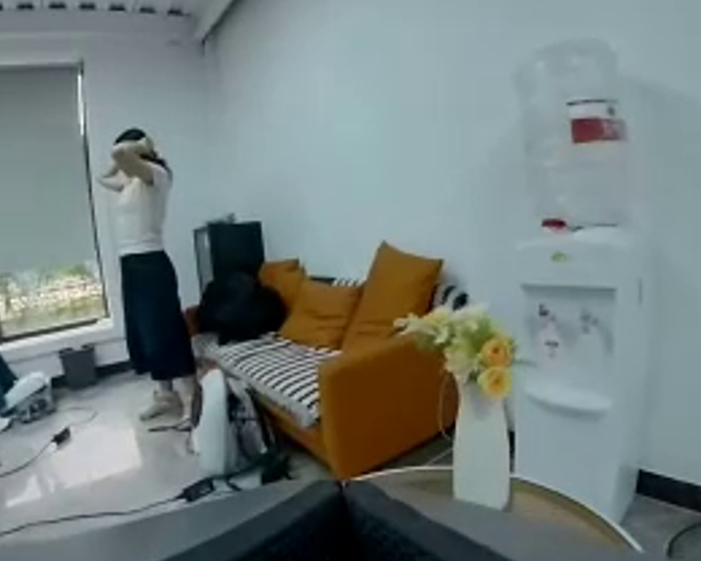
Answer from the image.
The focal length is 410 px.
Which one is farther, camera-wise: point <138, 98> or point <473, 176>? point <138, 98>
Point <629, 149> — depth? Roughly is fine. about 3 feet
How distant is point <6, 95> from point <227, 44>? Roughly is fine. about 6 feet
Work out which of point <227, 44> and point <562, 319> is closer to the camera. point <562, 319>
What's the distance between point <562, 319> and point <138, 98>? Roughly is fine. about 11 feet
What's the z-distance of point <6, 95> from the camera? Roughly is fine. about 8 feet
